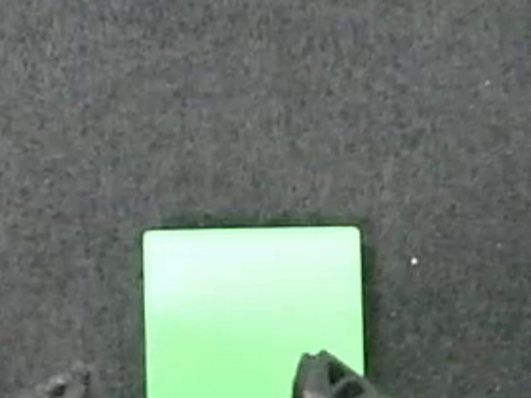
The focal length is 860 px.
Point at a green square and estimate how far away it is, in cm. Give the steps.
Pixel: (254, 334)
Edges: (143, 340), (363, 335)
Apparent size = sqrt((363 - 143)^2 + (340 - 335)^2) = 220 px
Real size ≈ 3.6 cm
Distance from the camera = focal length * real size / apparent size = 860 * 3.6 / 220 = 14.1 cm
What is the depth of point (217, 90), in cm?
14.9
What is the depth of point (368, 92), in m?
0.15
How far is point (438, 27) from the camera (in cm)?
15.0
